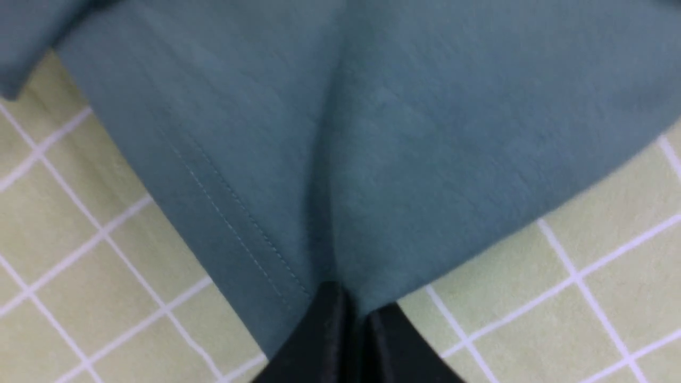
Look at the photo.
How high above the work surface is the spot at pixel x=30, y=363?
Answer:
0 millimeters.
